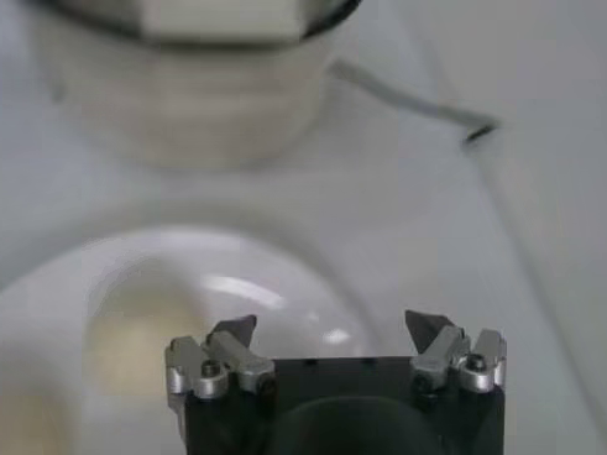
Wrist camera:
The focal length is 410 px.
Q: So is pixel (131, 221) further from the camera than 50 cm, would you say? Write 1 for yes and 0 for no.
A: 0
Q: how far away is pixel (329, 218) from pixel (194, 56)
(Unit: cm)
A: 20 cm
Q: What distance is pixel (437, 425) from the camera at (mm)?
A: 124 mm
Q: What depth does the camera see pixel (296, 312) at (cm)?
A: 33 cm
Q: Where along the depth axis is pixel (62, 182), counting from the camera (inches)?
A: 14 in
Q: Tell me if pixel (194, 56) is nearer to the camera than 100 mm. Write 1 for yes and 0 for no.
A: 0
